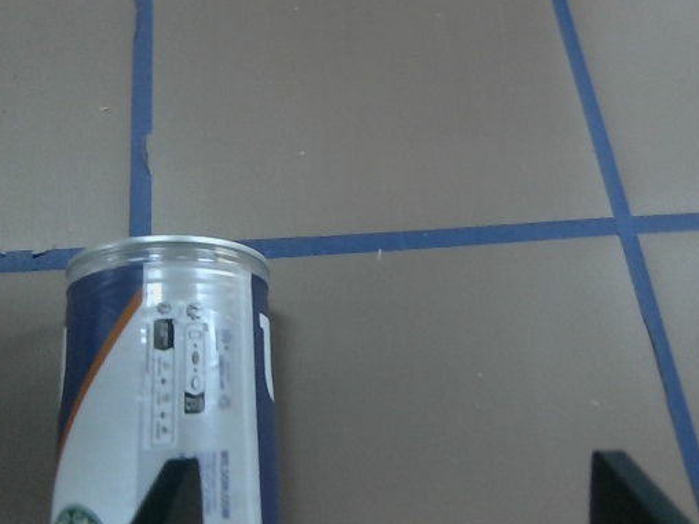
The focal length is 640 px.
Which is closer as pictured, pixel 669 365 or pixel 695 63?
pixel 669 365

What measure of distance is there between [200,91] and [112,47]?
0.052m

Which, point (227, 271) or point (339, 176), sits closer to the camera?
point (227, 271)

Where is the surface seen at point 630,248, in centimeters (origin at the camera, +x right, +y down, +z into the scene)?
(13.8, -0.7, 31.2)

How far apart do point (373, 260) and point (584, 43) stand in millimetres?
181

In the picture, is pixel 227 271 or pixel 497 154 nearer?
pixel 227 271

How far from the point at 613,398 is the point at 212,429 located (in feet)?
0.587

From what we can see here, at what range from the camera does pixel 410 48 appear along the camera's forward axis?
33.0 centimetres

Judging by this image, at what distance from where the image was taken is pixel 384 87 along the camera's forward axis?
1.051 feet

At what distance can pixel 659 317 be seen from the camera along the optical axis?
303mm

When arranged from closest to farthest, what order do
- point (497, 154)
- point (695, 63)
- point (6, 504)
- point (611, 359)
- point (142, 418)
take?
point (142, 418) → point (6, 504) → point (611, 359) → point (497, 154) → point (695, 63)

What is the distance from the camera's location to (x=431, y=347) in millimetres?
279

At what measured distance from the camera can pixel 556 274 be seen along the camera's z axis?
0.295 meters

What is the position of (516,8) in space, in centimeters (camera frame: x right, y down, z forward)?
(9.2, -14.0, 34.4)

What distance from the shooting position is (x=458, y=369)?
27.7 cm

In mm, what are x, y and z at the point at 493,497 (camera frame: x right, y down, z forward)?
(60, 98, 269)

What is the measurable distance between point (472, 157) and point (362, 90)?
6.5cm

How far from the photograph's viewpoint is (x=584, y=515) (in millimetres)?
272

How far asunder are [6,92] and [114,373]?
176 millimetres

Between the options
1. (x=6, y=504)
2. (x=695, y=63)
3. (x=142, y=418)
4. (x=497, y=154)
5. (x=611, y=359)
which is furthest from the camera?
(x=695, y=63)

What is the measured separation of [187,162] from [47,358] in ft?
0.343

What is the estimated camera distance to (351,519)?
0.257 meters

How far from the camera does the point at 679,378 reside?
0.966 feet
